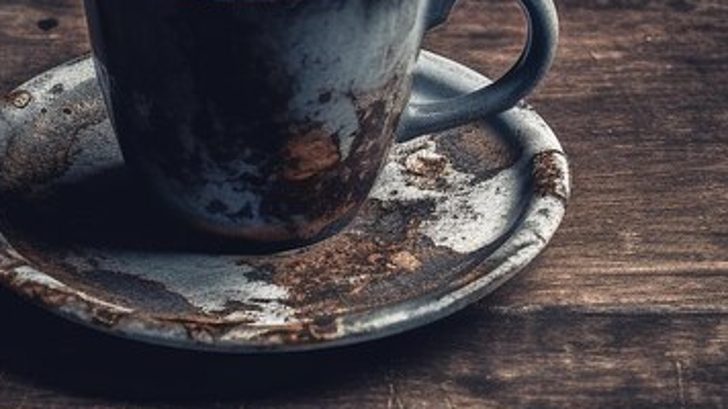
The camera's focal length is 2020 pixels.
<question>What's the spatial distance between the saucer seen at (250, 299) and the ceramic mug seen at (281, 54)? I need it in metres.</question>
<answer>Roughly 0.056 meters.</answer>
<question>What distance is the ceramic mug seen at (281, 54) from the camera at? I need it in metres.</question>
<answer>Roughly 0.444 meters.</answer>
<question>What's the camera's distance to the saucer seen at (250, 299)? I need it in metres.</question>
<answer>Roughly 0.455 meters.</answer>
